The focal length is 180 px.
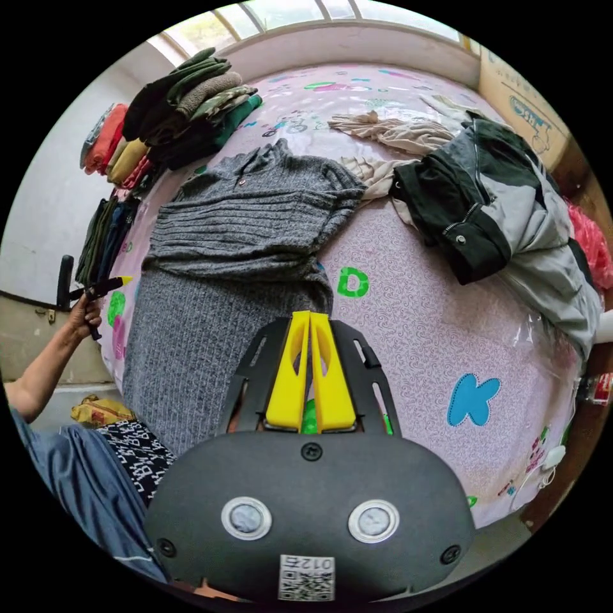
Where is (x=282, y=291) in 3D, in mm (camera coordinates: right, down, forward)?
(-38, -35, 310)

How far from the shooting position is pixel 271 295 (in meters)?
0.317

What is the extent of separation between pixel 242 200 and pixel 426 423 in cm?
59.5

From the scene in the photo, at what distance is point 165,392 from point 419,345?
1.853ft

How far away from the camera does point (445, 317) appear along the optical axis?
0.831 feet

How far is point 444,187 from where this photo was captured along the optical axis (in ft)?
0.715

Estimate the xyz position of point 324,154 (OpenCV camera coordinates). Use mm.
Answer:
(53, -417, 369)

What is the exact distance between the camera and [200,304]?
1.176 feet

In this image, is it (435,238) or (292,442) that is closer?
(292,442)

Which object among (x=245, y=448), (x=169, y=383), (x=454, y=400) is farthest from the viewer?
(x=169, y=383)

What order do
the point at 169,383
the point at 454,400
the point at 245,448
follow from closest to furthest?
1. the point at 245,448
2. the point at 454,400
3. the point at 169,383

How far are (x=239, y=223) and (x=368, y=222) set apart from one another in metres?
0.268

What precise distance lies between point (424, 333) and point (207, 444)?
31.7cm

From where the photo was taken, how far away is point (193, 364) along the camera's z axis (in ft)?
1.105

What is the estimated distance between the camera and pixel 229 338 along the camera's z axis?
0.326 meters

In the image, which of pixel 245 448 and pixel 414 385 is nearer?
pixel 245 448

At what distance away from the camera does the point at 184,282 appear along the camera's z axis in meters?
0.385

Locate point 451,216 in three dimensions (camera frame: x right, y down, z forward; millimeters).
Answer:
(256, -166, 222)

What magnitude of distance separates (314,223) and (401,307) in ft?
0.681

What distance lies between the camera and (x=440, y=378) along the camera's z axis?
0.784 ft

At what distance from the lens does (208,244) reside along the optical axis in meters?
0.365

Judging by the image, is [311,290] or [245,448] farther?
[311,290]

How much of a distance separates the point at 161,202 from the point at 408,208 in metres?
0.913
